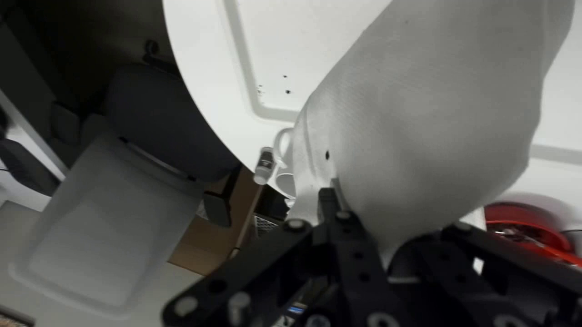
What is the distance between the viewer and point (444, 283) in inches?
3.37

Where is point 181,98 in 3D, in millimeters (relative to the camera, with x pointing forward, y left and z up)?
(972, 320, 191)

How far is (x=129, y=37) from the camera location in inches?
57.07

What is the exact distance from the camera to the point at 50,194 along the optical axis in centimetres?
126.5

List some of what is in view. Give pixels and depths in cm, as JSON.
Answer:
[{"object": "towel", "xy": [432, 100], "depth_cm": 11.5}, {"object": "tray", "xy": [309, 41], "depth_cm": 44.9}]

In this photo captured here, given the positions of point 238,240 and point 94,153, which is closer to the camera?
point 94,153

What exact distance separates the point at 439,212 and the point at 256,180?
21.44 inches

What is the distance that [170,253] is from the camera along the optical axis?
1154 millimetres

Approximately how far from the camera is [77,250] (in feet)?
3.457

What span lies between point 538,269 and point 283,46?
0.427 m

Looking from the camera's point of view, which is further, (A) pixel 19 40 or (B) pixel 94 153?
(A) pixel 19 40

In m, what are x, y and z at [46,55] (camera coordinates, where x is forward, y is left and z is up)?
(1.699, 1.245, 0.554)

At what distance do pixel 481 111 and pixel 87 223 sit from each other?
4.056 ft

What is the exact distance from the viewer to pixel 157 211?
3.872 feet

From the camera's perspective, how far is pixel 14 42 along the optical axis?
61.26 inches

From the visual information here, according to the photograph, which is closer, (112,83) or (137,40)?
(112,83)

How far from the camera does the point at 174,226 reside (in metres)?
1.184

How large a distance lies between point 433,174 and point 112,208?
1.216m
